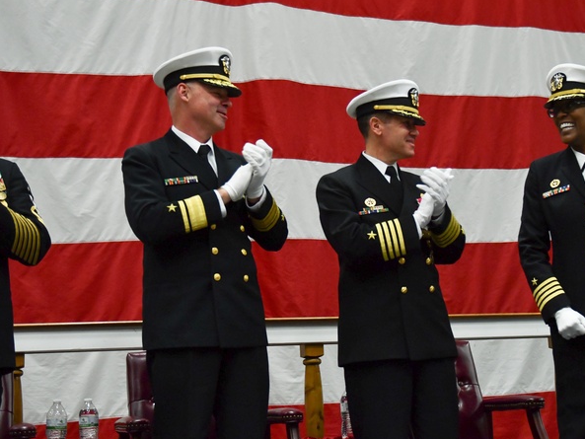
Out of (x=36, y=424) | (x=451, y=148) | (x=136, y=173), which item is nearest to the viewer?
(x=136, y=173)

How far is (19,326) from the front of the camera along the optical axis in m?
3.31

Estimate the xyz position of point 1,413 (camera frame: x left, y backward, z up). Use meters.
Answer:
(0.98, -3.09, -0.66)

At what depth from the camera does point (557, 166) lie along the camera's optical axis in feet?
10.5

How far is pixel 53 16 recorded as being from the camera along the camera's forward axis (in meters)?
4.49

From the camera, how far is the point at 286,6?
480 centimetres

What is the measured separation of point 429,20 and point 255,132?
1.24 meters

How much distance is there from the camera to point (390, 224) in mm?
2897

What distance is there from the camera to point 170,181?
9.17 feet

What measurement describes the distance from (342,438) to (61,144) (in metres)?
2.06

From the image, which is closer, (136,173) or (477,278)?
(136,173)

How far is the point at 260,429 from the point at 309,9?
276 centimetres

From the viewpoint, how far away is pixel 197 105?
2.88 meters

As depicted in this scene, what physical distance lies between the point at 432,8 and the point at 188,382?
3.16m

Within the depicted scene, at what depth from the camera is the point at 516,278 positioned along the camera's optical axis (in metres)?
4.87

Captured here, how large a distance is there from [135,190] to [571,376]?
1.52 meters

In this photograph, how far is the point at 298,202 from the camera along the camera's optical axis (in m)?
4.60

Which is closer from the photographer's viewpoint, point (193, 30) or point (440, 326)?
point (440, 326)

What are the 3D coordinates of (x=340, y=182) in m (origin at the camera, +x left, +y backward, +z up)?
(-0.16, -3.11, 0.12)

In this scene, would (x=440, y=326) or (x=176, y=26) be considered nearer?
(x=440, y=326)

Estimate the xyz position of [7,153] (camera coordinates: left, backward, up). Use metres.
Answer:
(1.32, -4.28, 0.30)

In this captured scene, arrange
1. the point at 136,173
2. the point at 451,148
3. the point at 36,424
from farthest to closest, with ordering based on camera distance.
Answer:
the point at 451,148 → the point at 36,424 → the point at 136,173

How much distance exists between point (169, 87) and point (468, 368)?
1.66 metres
